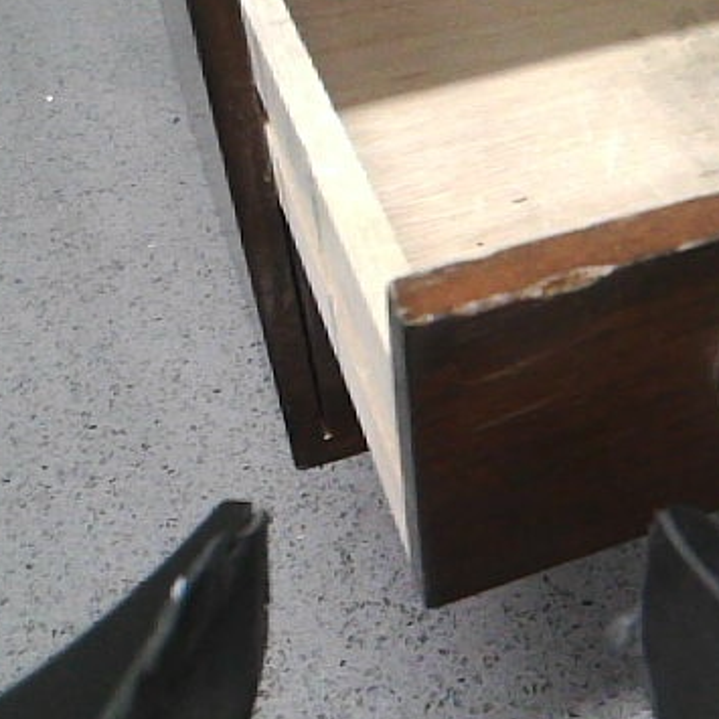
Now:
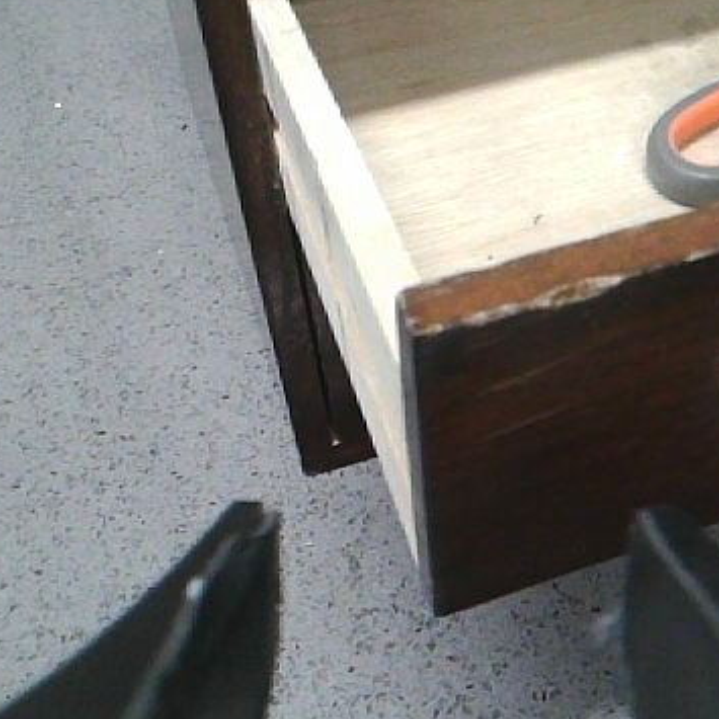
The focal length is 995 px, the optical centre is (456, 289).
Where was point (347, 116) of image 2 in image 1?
[338, 108]
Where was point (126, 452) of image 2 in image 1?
[117, 446]
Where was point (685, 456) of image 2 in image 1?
[676, 447]
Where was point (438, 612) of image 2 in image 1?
[430, 605]
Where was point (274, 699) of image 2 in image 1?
[264, 693]
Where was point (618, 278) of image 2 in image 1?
[610, 268]
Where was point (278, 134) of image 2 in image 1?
[269, 126]
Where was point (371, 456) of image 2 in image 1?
[363, 450]
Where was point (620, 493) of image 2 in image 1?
[612, 484]
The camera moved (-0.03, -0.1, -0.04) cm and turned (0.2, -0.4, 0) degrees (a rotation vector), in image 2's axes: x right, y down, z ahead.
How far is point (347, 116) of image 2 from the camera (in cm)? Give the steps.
In image 1: (338, 108)
Lens distortion: small
Without the rotation = (338, 108) rotated by (-0.2, 0.4, 0) degrees = (345, 112)
Disparity in y = 112 - 116 = -4 px, too small to triangulate
Depth ~ 29.4 cm
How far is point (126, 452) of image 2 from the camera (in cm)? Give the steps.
In image 1: (117, 446)
Lens distortion: small
Without the rotation = (117, 446) rotated by (-0.2, 0.4, 0) degrees = (125, 449)
Disparity in y = 449 - 452 = -3 px, too small to triangulate
Depth ~ 36.5 cm
